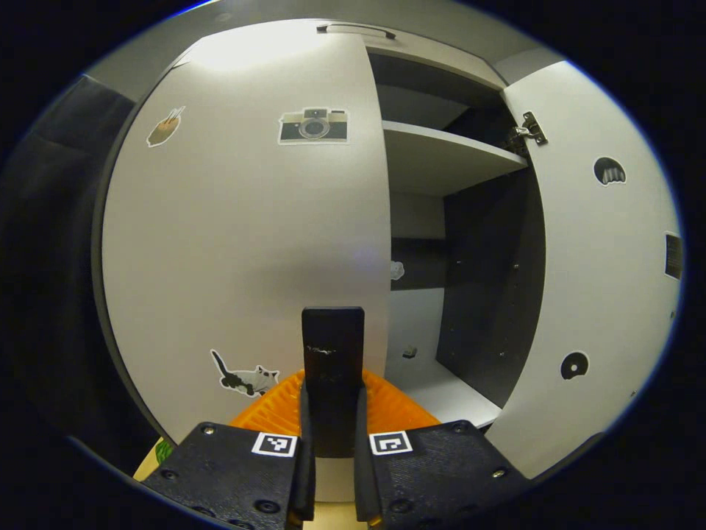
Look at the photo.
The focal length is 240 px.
[request] From pixel x=518, y=237, how far is pixel x=335, y=124?
[A] 1252 mm [B] 298 mm [C] 2565 mm [D] 611 mm
[reply] [B] 298 mm
[request] From pixel x=503, y=343, how far is pixel x=439, y=235?
[A] 295 mm [B] 183 mm [C] 71 mm [D] 114 mm
[reply] [A] 295 mm
[request] From pixel x=398, y=433, how far is pixel x=377, y=174?
[A] 300 mm [B] 155 mm [C] 579 mm
[reply] [B] 155 mm
